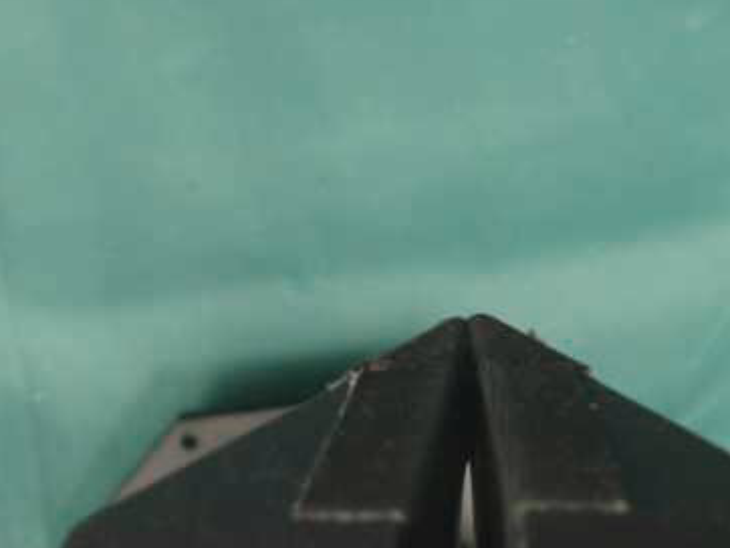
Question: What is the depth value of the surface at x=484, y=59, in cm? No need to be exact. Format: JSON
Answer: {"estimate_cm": 35}

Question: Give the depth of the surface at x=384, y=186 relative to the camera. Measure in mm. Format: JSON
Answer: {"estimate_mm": 363}

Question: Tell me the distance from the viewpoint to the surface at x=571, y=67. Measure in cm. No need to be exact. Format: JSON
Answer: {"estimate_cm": 35}

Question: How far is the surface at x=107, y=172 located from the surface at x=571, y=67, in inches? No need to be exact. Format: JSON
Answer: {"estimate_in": 5}

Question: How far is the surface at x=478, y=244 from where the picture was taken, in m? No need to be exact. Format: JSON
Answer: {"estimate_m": 0.37}

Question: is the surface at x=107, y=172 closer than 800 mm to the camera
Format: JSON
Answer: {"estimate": true}

